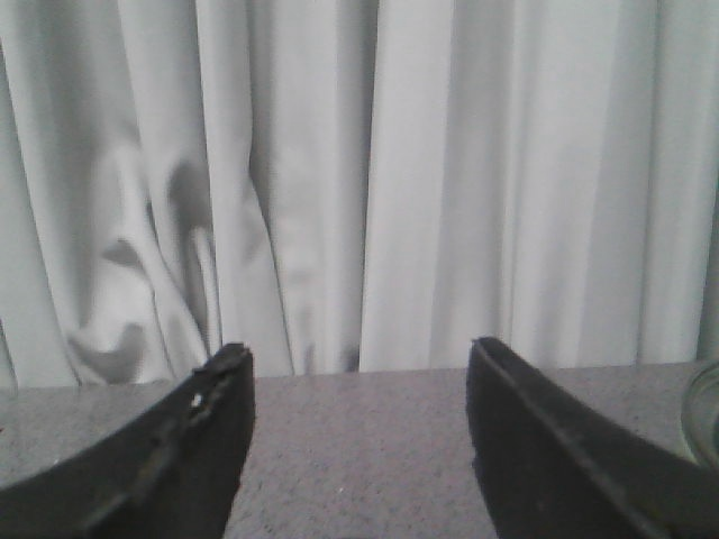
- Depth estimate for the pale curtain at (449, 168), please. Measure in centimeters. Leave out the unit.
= 59.3
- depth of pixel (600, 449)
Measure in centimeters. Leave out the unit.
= 7.1
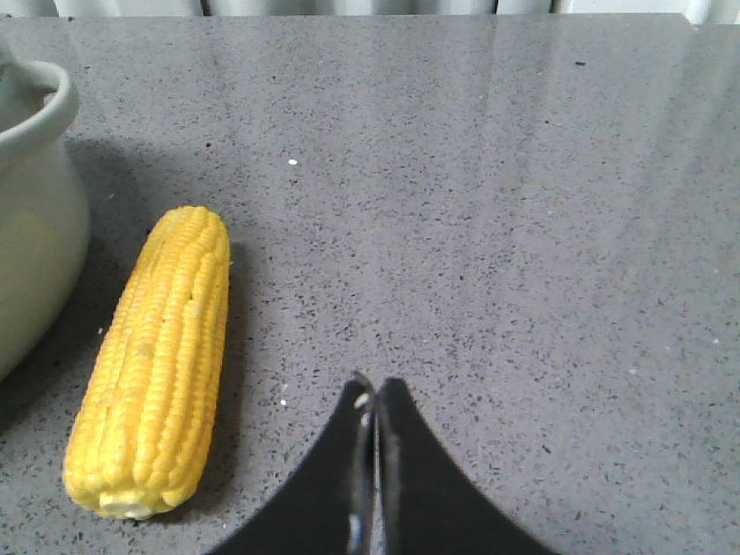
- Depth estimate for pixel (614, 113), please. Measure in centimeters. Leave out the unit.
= 43.9
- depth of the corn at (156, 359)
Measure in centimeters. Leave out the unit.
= 22.6
